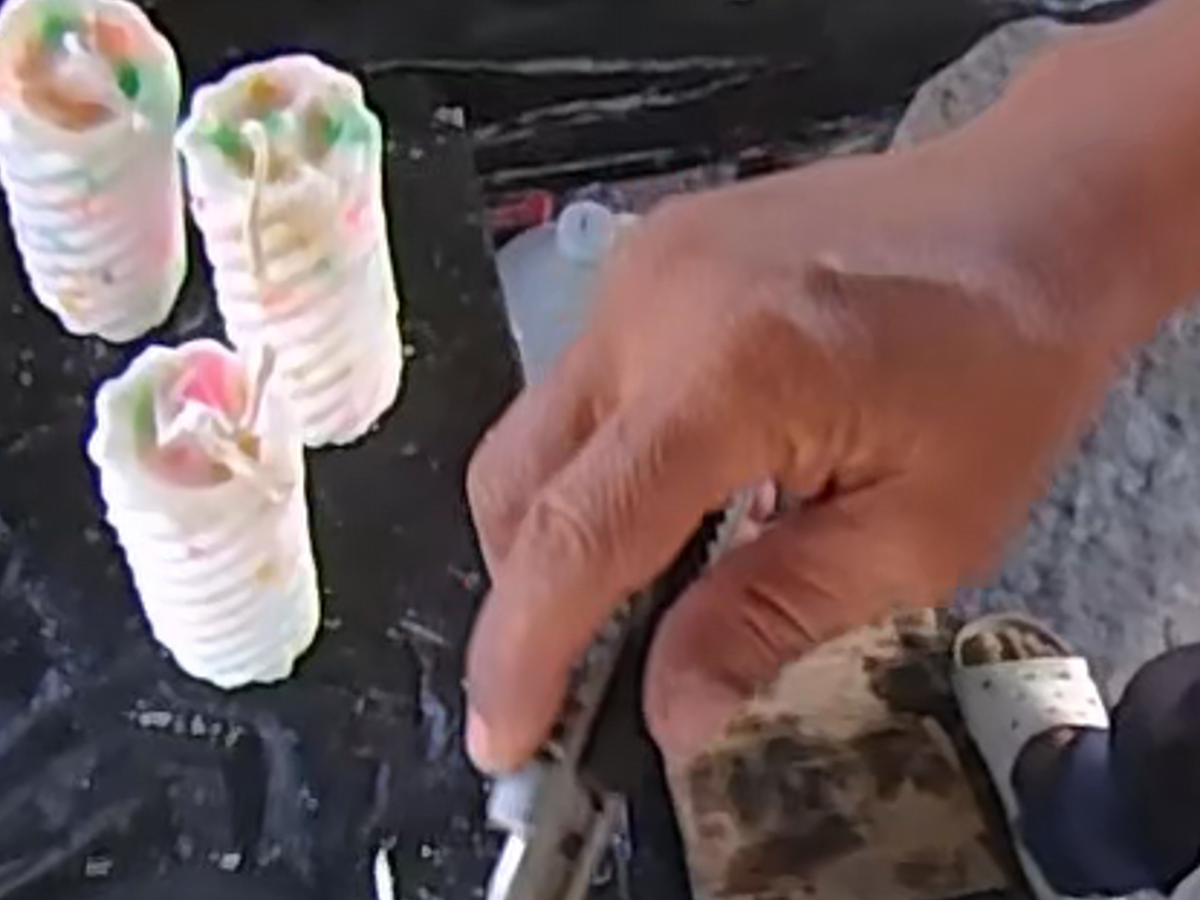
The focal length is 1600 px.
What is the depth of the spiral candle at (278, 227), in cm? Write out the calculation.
Edge pixels: (265, 59), (333, 447)
Real size ≈ 12.1 cm
Size in the image = sqrt((333 - 265)^2 + (447 - 59)^2) = 394 px
Distance = focal length * real size / size in the image = 1600 * 12.1 / 394 = 49.1 cm
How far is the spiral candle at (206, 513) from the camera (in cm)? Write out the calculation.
Edge pixels: (168, 347), (258, 684)
Real size ≈ 10.2 cm
Size in the image = sqrt((258 - 168)^2 + (684 - 347)^2) = 349 px
Distance = focal length * real size / size in the image = 1600 * 10.2 / 349 = 46.8 cm
